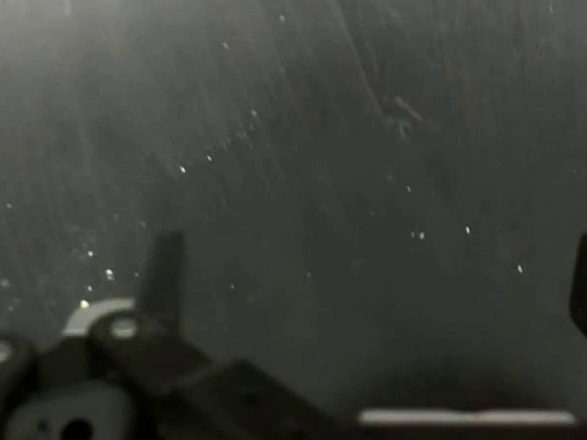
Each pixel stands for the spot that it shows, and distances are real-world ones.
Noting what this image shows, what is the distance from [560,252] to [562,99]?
0.196 feet

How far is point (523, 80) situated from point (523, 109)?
11 mm

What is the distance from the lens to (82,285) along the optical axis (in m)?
0.273

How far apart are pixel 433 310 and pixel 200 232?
0.319 feet

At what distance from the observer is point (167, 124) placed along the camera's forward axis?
0.846 feet

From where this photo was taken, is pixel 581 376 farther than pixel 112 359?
Yes

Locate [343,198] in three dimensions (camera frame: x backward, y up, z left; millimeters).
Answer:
(-272, 8, -19)

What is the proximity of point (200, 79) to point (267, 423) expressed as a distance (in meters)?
0.185

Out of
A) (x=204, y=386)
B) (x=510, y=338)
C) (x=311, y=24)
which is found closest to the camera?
(x=204, y=386)

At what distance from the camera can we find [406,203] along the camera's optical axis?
275 millimetres

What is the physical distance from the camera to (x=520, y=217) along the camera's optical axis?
281mm

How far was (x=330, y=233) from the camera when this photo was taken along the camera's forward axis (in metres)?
0.276

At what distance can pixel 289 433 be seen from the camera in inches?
3.40

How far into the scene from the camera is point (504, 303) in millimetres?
291

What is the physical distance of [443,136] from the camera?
0.882 feet

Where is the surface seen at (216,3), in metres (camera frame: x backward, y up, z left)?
(-0.247, 0.077, 0.027)

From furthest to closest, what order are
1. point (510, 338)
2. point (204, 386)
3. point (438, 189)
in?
point (510, 338) → point (438, 189) → point (204, 386)

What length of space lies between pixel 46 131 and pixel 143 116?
0.036 m

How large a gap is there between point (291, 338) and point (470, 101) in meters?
0.114

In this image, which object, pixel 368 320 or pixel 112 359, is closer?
pixel 112 359

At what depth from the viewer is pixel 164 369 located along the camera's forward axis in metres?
0.102

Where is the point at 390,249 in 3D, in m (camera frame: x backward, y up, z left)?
(-0.280, -0.011, -0.037)

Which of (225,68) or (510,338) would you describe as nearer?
(225,68)
